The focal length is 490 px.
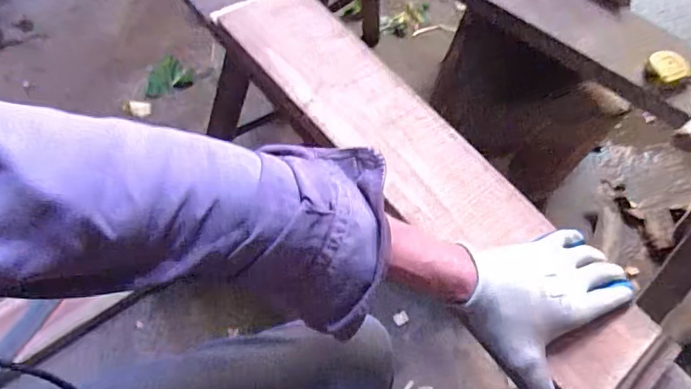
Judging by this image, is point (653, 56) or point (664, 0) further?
point (664, 0)

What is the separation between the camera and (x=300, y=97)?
1.980 ft

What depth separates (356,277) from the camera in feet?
1.166

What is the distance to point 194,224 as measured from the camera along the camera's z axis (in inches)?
11.84

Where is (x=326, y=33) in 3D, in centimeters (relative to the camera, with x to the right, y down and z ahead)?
(-2.5, -21.9, 66.2)

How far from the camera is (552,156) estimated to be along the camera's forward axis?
90.6cm

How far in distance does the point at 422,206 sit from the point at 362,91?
0.563 feet

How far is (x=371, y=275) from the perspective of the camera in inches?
14.05

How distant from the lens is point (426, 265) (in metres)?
0.393

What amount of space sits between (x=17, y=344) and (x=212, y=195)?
828 millimetres

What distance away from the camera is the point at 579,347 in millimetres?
443

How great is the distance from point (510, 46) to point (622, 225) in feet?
1.798

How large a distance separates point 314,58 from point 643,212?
35.27 inches

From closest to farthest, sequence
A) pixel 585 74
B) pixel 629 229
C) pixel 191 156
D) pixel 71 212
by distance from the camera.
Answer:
pixel 71 212, pixel 191 156, pixel 585 74, pixel 629 229

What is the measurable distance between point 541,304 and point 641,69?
0.458 m

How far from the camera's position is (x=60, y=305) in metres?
0.950

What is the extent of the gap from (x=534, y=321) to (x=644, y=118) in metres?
1.137

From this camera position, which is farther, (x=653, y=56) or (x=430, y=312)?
(x=430, y=312)

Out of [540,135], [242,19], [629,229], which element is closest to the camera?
[242,19]

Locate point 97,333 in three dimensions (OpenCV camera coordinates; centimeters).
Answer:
(-45.3, 25.3, 94.4)

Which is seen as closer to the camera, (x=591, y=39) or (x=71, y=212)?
(x=71, y=212)

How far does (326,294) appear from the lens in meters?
0.363

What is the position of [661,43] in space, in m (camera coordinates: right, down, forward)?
(0.464, -0.221, 0.686)
